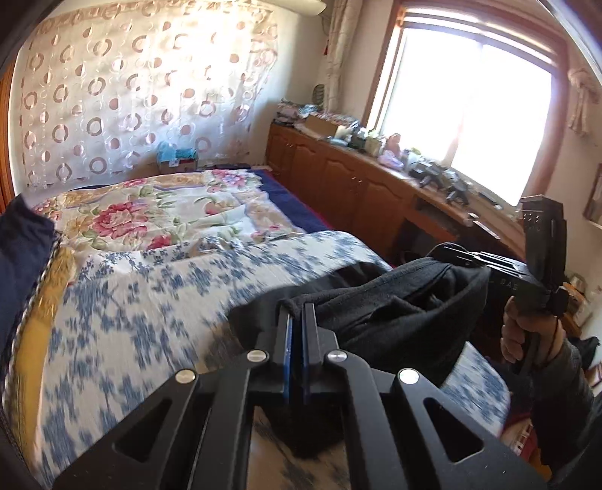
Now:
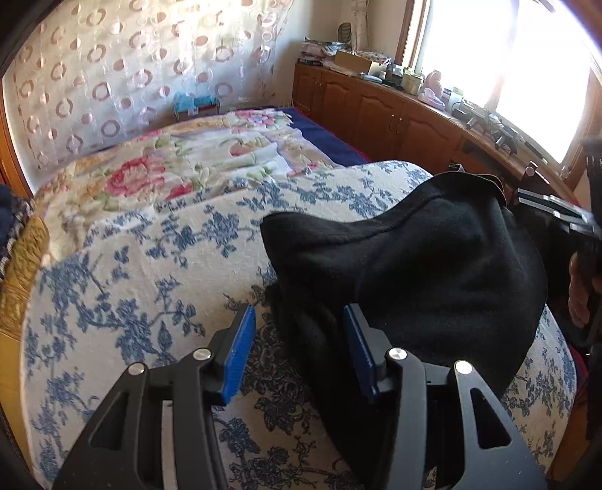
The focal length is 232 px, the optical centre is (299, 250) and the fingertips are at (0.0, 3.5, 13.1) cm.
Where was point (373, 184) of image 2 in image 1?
[305, 251]
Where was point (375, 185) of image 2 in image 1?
[306, 252]
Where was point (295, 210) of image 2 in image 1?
[246, 269]
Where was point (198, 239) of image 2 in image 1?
[185, 284]
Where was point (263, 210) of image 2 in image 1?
[226, 268]
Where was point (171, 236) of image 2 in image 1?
[167, 280]
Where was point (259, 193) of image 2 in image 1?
[224, 256]
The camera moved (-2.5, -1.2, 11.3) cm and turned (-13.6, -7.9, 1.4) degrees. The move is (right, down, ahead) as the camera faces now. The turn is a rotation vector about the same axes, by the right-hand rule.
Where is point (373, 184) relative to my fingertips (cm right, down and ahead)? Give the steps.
In image 1: (305, 251)
Lens distortion: too large to triangulate
Depth ≈ 24.5 cm
Right of the camera ≈ 8.4 cm
Down from the camera ≈ -7.5 cm
Offset = (right, down, depth) - fingertips = (8.4, -7.5, 24.5) - (0.0, 3.5, 13.1) = (8.4, -11.0, 11.4) cm
Between the fingers? no
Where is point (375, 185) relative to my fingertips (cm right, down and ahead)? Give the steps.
In image 1: (306, 252)
Lens distortion: too large to triangulate
Depth ≈ 24.4 cm
Right of the camera ≈ 8.6 cm
Down from the camera ≈ -7.4 cm
Offset = (right, down, depth) - fingertips = (8.6, -7.4, 24.4) - (0.0, 3.5, 13.1) = (8.6, -10.9, 11.3) cm
Between the fingers? no
